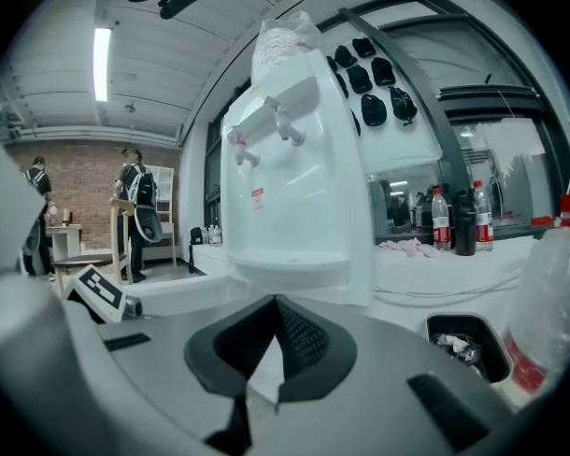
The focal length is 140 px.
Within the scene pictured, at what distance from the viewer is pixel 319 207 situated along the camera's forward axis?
0.207 meters

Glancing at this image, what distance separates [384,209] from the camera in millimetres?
705

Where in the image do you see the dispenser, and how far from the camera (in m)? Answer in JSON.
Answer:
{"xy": [294, 171], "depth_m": 0.232}

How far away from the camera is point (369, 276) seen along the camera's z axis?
0.468 ft

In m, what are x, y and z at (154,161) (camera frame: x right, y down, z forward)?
(-2.764, -1.441, 2.167)

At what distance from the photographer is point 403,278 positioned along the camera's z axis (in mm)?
335

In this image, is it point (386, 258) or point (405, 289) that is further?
point (386, 258)

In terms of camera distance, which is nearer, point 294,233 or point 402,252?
point 294,233

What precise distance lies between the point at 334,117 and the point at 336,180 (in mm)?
89

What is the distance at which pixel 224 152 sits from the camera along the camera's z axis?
31.3cm

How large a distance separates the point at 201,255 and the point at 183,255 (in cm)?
122.3

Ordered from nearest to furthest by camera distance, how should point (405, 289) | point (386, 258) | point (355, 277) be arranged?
point (355, 277) < point (405, 289) < point (386, 258)

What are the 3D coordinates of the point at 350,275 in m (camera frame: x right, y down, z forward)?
(0.078, 0.056, 0.154)

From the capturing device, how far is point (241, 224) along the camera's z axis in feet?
1.012

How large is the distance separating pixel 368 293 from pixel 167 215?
327.4 cm

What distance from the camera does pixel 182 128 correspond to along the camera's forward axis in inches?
89.36

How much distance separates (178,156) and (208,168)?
4.824ft

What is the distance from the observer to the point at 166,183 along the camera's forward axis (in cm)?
226.4
